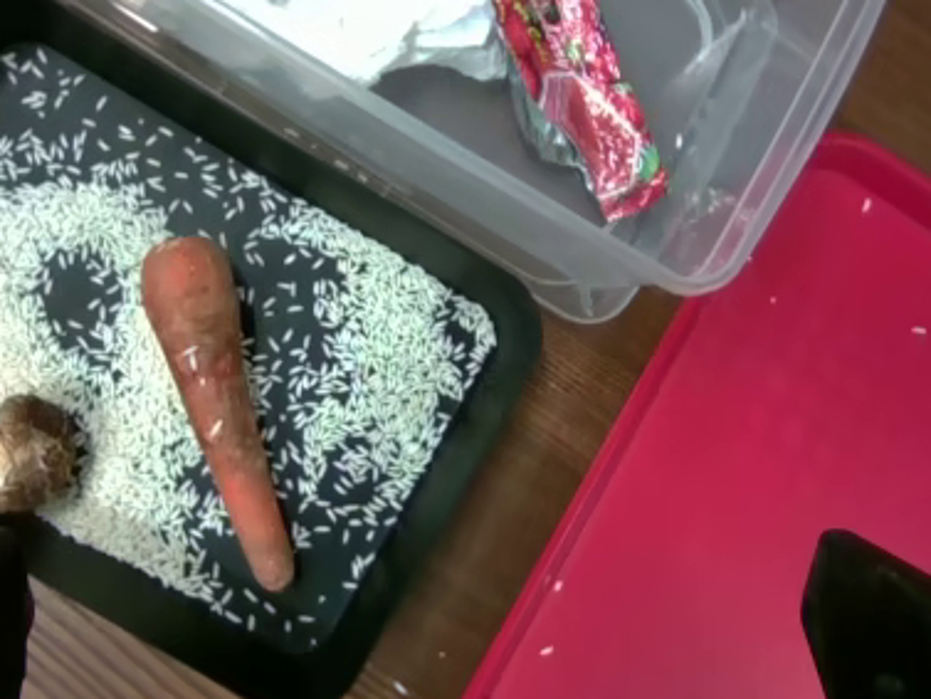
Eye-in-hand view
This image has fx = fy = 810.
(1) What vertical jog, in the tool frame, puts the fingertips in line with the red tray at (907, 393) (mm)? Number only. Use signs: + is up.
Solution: -137
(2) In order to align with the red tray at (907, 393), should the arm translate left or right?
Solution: right
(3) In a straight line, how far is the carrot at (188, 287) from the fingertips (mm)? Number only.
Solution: 230
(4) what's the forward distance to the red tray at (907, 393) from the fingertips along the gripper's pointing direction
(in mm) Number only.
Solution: 245
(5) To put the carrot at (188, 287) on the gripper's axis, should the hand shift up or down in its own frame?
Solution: down
